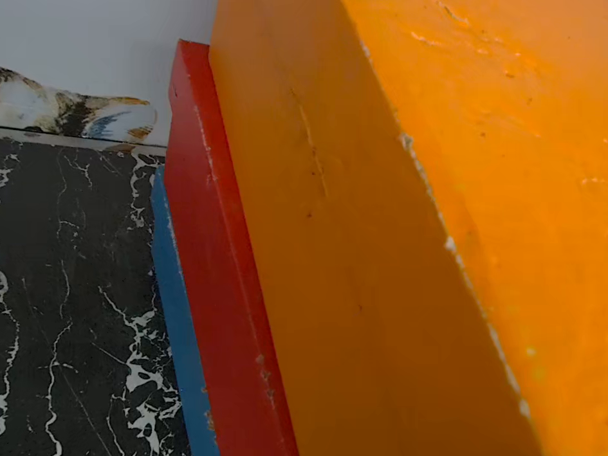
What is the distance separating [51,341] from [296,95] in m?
0.333

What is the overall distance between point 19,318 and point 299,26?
35.5 centimetres

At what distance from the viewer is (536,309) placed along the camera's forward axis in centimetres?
8.1

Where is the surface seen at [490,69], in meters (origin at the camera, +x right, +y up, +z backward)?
(0.062, 0.049, -0.135)

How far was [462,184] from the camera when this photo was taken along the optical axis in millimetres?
97

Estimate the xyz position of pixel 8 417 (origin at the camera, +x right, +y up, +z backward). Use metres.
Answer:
(-0.208, -0.130, -0.353)

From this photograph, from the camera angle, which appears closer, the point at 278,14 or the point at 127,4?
the point at 278,14

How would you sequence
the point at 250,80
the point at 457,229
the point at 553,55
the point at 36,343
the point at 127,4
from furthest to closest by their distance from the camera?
the point at 127,4, the point at 36,343, the point at 250,80, the point at 553,55, the point at 457,229

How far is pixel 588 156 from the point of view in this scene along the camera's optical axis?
0.418 ft

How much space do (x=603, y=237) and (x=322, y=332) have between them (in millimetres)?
89

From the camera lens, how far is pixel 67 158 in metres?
0.493

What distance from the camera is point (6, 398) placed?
0.360 metres

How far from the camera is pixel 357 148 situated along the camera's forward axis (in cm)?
11.9

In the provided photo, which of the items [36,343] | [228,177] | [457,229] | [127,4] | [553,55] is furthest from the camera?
[127,4]

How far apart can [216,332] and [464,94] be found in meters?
0.180

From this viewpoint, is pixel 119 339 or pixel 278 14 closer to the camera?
pixel 278 14

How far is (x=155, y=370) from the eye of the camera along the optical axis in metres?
0.400

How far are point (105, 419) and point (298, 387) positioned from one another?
0.885 feet

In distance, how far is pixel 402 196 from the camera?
0.101m

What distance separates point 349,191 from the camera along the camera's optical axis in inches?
4.87

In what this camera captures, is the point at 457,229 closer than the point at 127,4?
Yes

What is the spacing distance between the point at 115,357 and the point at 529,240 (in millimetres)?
382

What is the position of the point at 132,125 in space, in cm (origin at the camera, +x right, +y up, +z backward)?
(-18.7, 10.8, -54.5)
